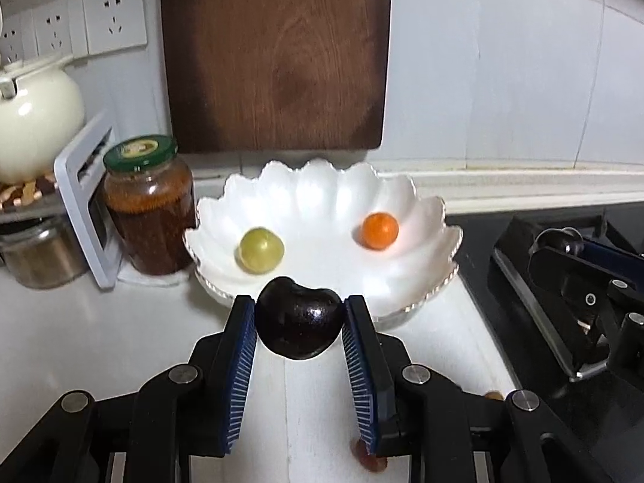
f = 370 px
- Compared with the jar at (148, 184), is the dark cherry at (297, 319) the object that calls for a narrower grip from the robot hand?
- yes
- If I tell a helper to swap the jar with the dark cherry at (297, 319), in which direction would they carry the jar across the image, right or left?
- right
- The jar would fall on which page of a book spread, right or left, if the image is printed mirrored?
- right
